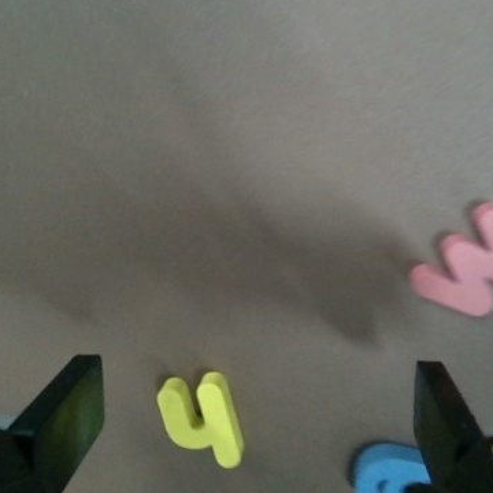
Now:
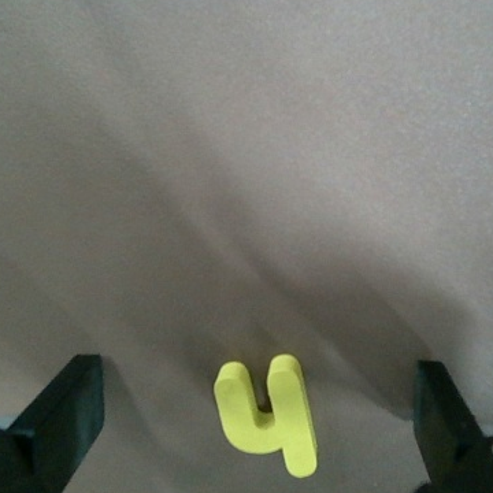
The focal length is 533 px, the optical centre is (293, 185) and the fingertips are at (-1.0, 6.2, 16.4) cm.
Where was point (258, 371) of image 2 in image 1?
[192, 383]
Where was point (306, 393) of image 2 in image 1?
[231, 403]
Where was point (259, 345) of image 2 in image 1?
[194, 363]
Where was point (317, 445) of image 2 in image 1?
[241, 444]
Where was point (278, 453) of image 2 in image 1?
[209, 449]
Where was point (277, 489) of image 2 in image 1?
[209, 477]
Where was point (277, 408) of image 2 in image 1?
[206, 414]
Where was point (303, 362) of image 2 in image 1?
[229, 378]
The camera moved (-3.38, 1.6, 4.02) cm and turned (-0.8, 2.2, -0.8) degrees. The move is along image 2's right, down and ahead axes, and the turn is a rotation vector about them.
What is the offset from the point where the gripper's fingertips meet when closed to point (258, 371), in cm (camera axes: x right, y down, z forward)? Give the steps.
Match in image 1: (192, 383)
Lens distortion: small
With the camera's turn undone = (192, 383) rotated by (0.8, -2.2, 0.8) degrees = (168, 375)
Parallax in x = 168 − 258 = -90 px
Pixels from centre = 168 − 293 = -125 px
Depth = (focal length × move right − pixels from centre × move ahead) ÷ parallax = (533 × (-3.38) − (-125) × 4.02) ÷ (-90) = (-1801.54 − (-502.5)) ÷ (-90) = -1299.04 ÷ (-90) = 14.4 cm
Right of the camera = (x − centre x) × depth ÷ focal length = (258 − 293) × 14.4 ÷ 533 = -0.9 cm
Down from the camera = (y − centre y) × depth ÷ focal length = (371 − 185) × 14.4 ÷ 533 = 5.0 cm
From the fingertips = (right, down, depth) − fingertips = (-0.9, 5.0, 14.4) − (-1.0, 6.2, 16.4) = (0.1, -1.2, -2.0) cm
Would closing now pinch that exact spot? maybe
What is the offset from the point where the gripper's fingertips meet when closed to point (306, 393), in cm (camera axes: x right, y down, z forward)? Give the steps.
Match in image 1: (231, 403)
Lens distortion: small
With the camera's turn undone = (231, 403) rotated by (0.8, -2.2, 0.8) degrees = (208, 394)
Parallax in x = 208 − 306 = -98 px
Pixels from centre = 208 − 293 = -85 px
Depth = (focal length × move right − pixels from centre × move ahead) ÷ parallax = (533 × (-3.38) − (-85) × 4.02) ÷ (-98) = (-1801.54 − (-341.7)) ÷ (-98) = -1459.84 ÷ (-98) = 14.9 cm
Right of the camera = (x − centre x) × depth ÷ focal length = (306 − 293) × 14.9 ÷ 533 = 0.4 cm
Down from the camera = (y − centre y) × depth ÷ focal length = (393 − 185) × 14.9 ÷ 533 = 5.8 cm
From the fingertips = (right, down, depth) − fingertips = (0.4, 5.8, 14.9) − (-1.0, 6.2, 16.4) = (1.4, -0.4, -1.5) cm
Would closing now pinch that exact spot? yes
